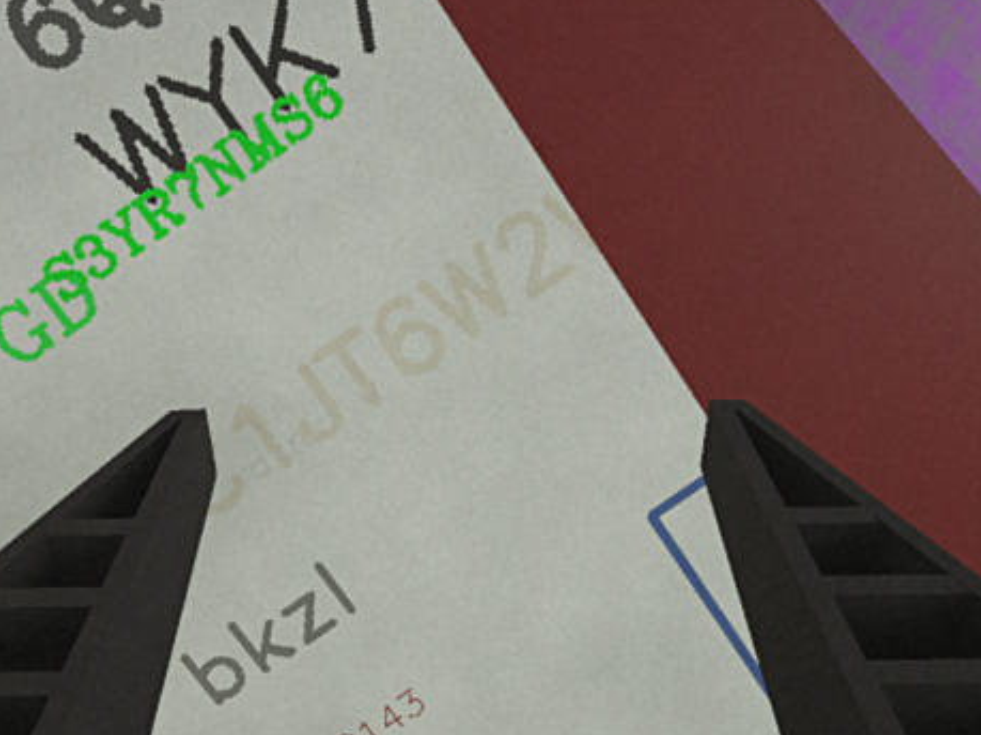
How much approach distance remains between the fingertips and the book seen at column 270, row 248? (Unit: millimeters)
50mm
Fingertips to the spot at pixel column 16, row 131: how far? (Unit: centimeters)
8.4cm
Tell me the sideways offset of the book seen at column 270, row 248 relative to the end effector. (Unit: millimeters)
27mm to the left
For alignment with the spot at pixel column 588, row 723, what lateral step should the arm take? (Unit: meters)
0.023m to the right
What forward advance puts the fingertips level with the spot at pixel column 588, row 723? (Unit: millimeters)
24mm
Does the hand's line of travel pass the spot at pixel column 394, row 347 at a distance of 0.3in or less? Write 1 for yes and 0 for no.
0
